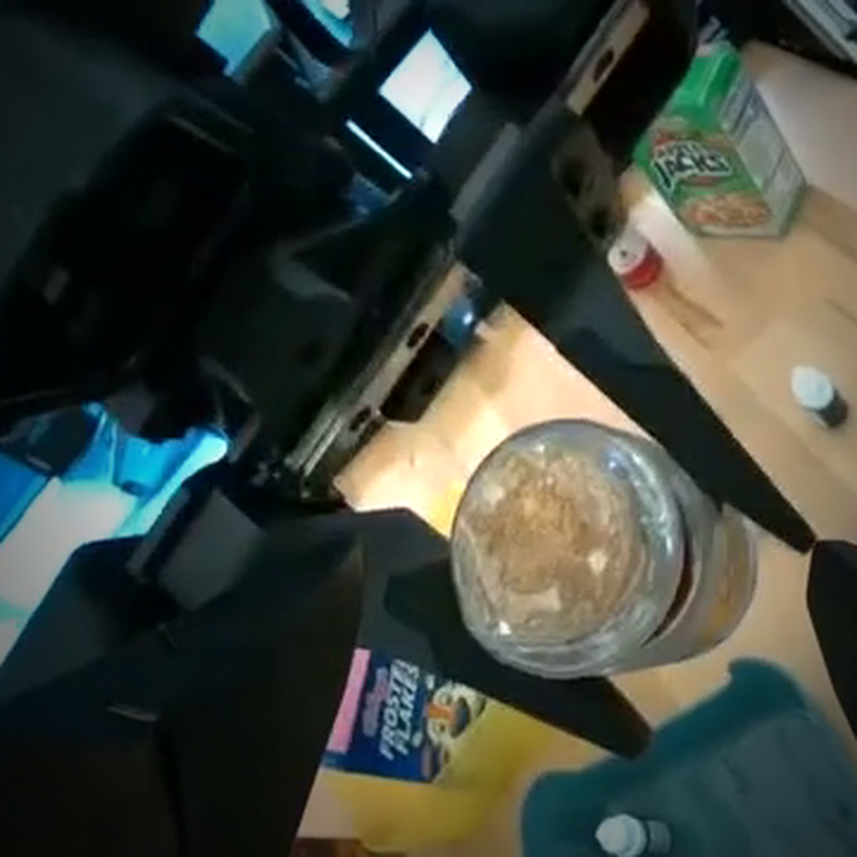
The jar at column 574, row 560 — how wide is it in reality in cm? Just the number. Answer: 3.8
